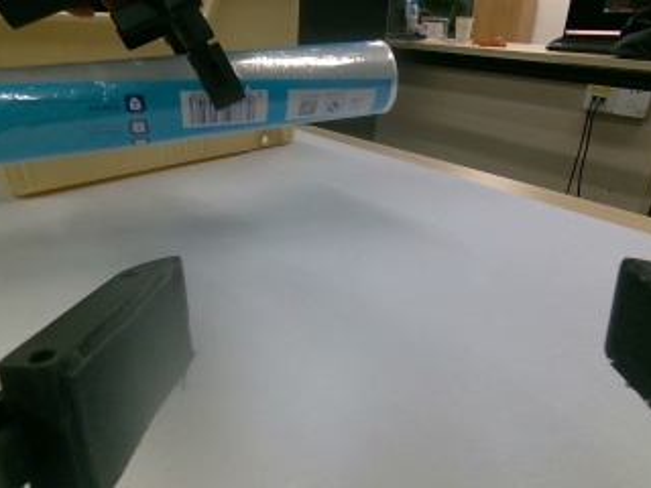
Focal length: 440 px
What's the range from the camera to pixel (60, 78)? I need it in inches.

11.9 in

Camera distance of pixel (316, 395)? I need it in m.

0.215 m

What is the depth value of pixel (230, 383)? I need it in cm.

22.4 cm

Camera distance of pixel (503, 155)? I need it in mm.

1612 mm

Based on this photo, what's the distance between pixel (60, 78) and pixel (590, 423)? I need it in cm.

36.9 cm

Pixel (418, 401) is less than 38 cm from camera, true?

yes

